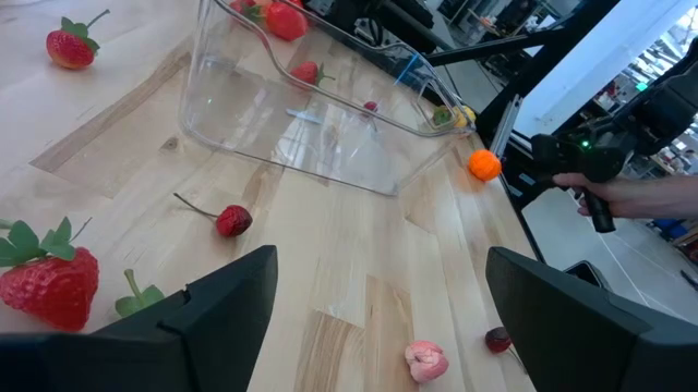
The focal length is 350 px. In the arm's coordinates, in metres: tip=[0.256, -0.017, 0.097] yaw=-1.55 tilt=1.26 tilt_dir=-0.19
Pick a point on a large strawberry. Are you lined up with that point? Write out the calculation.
Large strawberry: pixel (49, 282)
Spot straight below the gripper: (265, 371)
Offset right in the image ≈ -0.093 m
Offset up in the image ≈ 0.008 m
Image right, in the arm's axes = (cos(yaw), sin(yaw)) = (cos(-1.55), sin(-1.55)) = (0.021, -1.000)
Image up, in the arm's axes = (-sin(yaw), cos(yaw)) = (1.000, 0.021)
Move = offset right × image right + offset up × image up = -0.093 × (0.021, -1.000) + 0.008 × (1.000, 0.021) = (0.006, 0.093) m
Goal = tip + move = (0.256, -0.017) + (0.006, 0.093) = (0.262, 0.076) m
Length of the move = √(0.006² + 0.093²) = 0.093 m
Lined up (within 0.02 m)? 0.093 ≥ 0.02, so no
